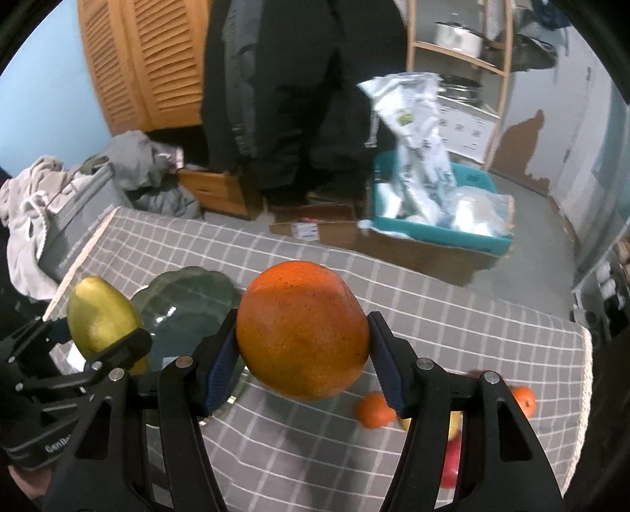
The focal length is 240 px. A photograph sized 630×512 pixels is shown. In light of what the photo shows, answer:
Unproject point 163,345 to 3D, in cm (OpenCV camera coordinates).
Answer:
(-22.2, 14.2, 31.6)

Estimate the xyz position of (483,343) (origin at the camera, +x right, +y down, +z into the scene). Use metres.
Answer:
(0.275, 0.136, 0.280)

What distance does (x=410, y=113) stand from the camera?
15.44 inches

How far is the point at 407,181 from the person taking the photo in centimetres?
49.6

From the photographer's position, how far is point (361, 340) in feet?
0.300

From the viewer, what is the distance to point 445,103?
0.481 meters

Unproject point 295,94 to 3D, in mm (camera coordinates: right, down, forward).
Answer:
(-20, -330, 421)

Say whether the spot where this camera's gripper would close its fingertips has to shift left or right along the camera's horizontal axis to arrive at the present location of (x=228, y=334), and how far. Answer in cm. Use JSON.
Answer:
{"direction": "left", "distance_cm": 3.2}

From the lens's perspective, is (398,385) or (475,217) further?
(475,217)

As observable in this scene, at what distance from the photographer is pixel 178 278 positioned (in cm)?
34.9

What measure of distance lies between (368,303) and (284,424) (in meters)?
0.199

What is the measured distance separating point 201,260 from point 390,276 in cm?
31.4

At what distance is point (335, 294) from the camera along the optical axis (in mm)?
96

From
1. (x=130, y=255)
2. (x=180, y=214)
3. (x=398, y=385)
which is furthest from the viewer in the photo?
(x=180, y=214)

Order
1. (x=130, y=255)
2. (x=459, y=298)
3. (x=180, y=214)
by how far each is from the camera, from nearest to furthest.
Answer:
(x=459, y=298), (x=130, y=255), (x=180, y=214)

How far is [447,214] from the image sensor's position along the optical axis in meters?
0.480

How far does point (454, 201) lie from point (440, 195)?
0.115 ft

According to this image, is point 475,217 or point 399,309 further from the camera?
point 475,217

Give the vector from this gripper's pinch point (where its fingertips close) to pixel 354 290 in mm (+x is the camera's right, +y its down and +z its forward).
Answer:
(71, 15, 211)

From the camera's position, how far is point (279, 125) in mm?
476

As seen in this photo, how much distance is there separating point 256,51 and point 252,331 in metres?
0.551

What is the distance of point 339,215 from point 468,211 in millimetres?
408

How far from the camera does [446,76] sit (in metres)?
0.570

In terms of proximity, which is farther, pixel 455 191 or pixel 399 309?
pixel 455 191

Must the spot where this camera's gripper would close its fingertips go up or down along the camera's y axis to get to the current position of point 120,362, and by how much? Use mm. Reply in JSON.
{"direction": "down", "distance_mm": 26}

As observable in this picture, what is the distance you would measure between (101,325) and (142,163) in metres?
0.803

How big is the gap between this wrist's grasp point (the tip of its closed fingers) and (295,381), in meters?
0.047
